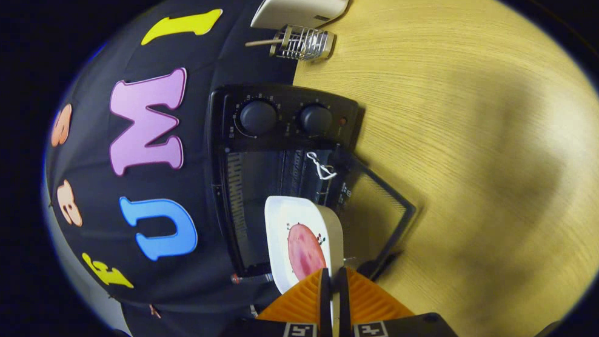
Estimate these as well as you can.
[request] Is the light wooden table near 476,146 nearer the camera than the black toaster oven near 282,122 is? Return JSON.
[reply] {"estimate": true}
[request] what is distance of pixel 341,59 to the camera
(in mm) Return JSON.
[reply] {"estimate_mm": 277}
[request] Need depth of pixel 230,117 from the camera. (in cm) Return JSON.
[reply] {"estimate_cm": 17.6}
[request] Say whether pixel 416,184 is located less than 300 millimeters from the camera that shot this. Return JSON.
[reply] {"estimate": true}
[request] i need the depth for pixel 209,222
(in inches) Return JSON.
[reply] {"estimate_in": 26.2}
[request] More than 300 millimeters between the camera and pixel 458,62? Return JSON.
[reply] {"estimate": false}
